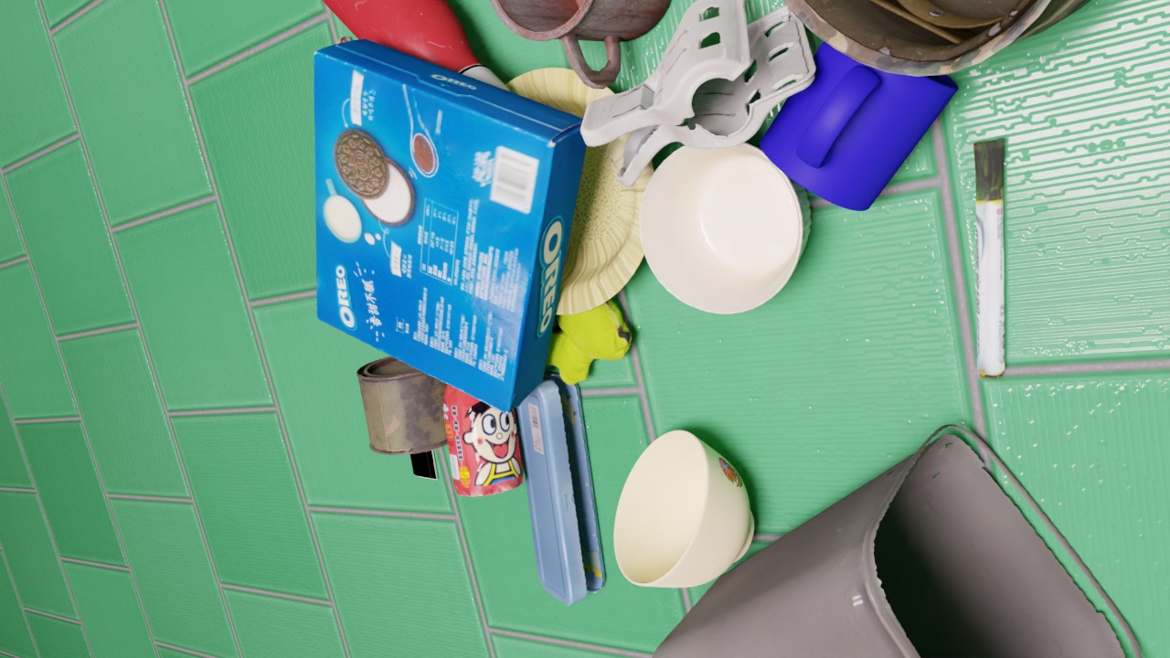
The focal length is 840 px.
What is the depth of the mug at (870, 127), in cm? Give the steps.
Edges: (942, 76), (857, 210)
Real size ~ 9.3 cm
Size in pixels = sqrt((942 - 857)**2 + (210 - 76)**2) = 159 px
Depth = focal length * real size / size in pixels = 840 * 9.3 / 159 = 49.1 cm
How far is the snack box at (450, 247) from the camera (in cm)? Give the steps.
Edges: (316, 52), (511, 409)
Real size ~ 30.9 cm
Size in pixels = sqrt((511 - 316)**2 + (409 - 52)**2) = 407 px
Depth = focal length * real size / size in pixels = 840 * 30.9 / 407 = 63.8 cm
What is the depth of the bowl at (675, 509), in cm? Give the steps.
Edges: (683, 430), (683, 588)
Real size ~ 12.0 cm
Size in pixels = 588 - 430 = 158 px
Depth = focal length * real size / size in pixels = 840 * 12.0 / 158 = 63.8 cm
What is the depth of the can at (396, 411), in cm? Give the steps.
Edges: (392, 357), (392, 454)
Real size ~ 9.0 cm
Size in pixels = 454 - 357 = 97 px
Depth = focal length * real size / size in pixels = 840 * 9.0 / 97 = 77.9 cm
